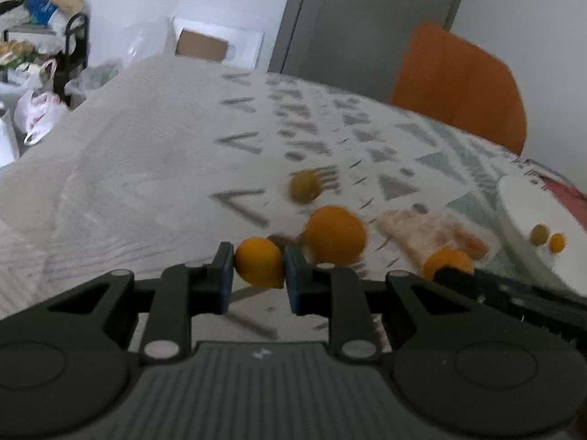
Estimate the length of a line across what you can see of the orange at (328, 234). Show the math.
True size ≈ 4.2 cm
Endpoints: (304, 229), (366, 242)
Apparent size = √((366 − 304)² + (242 − 229)²) = 63 px
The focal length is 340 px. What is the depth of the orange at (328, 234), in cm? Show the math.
Depth = focal length × true size / apparent size = 340 × 4.2 / 63 = 22.7 cm
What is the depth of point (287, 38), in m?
1.604
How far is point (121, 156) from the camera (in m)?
0.256
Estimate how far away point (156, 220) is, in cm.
21.3
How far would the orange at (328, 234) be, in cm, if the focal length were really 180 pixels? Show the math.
Depth = focal length × true size / apparent size = 180 × 4.2 / 63 = 12.0 cm
